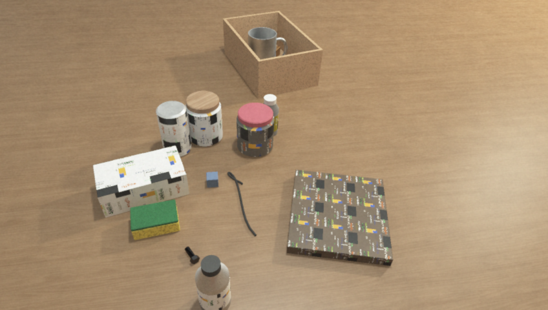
Prompt: Hey, which is nearer the camera, the bottle @ column 213, row 284 or the box @ column 140, row 180?
Response: the bottle

Prompt: Which one is more distant from the lens: the spot at column 153, row 174 or the spot at column 383, row 149?
Response: the spot at column 383, row 149

Prompt: So how far is the cube @ column 212, row 179 from the bottle @ column 213, row 284?
Response: ~0.292 m

